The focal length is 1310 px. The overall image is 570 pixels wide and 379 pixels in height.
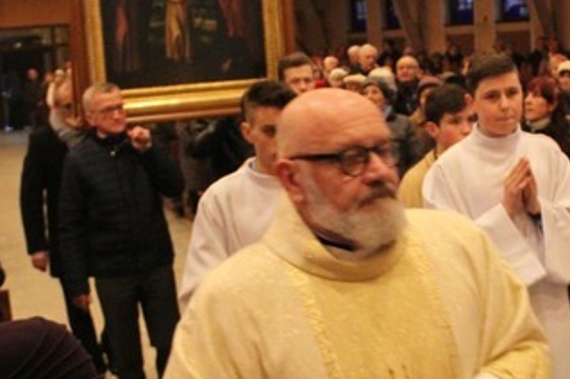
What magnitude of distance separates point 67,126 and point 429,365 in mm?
4970

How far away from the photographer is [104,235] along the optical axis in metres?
6.43

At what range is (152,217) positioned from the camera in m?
6.55

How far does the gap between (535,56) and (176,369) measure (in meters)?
11.4

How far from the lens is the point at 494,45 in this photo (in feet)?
80.0

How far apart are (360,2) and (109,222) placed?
26.1 meters

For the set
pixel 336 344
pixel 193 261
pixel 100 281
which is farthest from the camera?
pixel 100 281

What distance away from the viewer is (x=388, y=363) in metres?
2.97

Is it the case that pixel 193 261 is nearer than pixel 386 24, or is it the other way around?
pixel 193 261

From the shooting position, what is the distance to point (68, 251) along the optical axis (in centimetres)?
645

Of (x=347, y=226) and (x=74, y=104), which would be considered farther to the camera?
(x=74, y=104)

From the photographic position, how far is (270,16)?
6.68 meters

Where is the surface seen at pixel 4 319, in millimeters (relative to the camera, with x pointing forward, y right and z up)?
(5343, -1128, -523)

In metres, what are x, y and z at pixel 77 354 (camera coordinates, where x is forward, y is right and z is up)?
(2.83, -0.44, -0.36)

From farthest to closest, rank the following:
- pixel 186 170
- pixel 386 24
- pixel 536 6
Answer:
pixel 386 24 → pixel 536 6 → pixel 186 170

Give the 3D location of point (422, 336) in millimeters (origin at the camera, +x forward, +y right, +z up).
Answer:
(3008, 319, -342)

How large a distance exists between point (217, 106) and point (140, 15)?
58 cm

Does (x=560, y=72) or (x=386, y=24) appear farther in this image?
(x=386, y=24)

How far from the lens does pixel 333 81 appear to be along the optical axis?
10.7m

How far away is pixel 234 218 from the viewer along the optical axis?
4.77m

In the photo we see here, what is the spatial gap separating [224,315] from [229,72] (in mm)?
3798

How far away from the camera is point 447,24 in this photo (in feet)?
88.4

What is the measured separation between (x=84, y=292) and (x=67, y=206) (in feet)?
1.50
